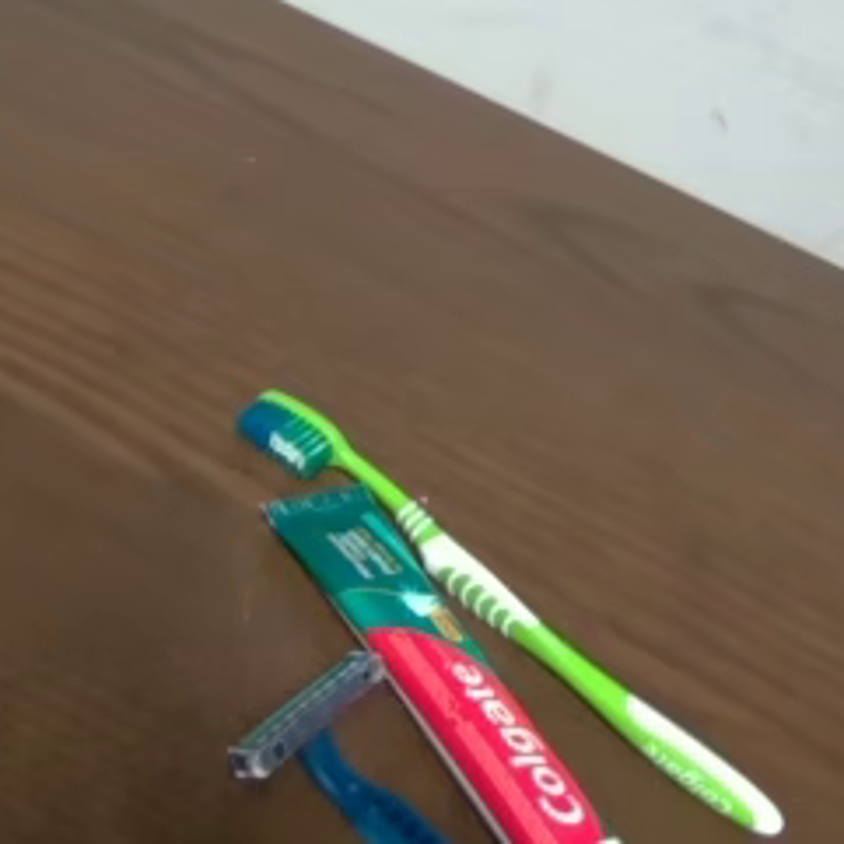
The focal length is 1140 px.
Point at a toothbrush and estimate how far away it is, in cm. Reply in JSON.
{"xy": [285, 422], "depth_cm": 33.3}
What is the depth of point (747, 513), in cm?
40.3
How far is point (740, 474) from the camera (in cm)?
42.0
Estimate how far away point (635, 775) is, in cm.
29.4
